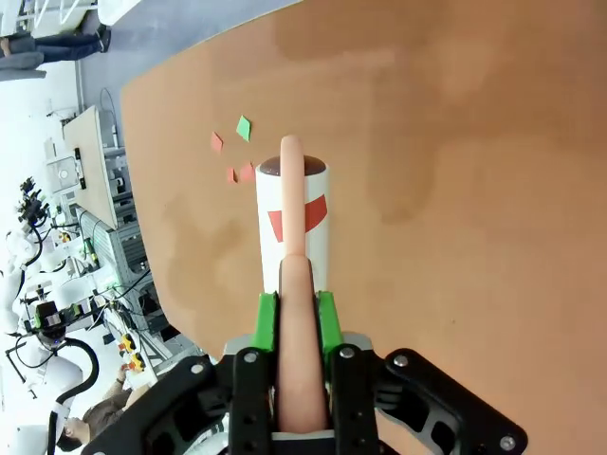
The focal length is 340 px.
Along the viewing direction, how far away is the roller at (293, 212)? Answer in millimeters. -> Along the camera's viewing axis, the roller at (293, 212) is 165 mm out.
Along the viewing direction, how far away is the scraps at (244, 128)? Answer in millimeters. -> Along the camera's viewing axis, the scraps at (244, 128) is 393 mm out.
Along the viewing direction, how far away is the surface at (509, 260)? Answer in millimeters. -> Along the camera's viewing axis, the surface at (509, 260) is 237 mm out.
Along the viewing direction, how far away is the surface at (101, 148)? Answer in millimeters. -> Along the camera's viewing axis, the surface at (101, 148) is 1382 mm out.
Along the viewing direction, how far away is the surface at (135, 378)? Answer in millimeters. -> Along the camera's viewing axis, the surface at (135, 378) is 1818 mm out.
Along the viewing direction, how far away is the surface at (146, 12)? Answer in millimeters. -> Along the camera's viewing axis, the surface at (146, 12) is 2122 mm out.
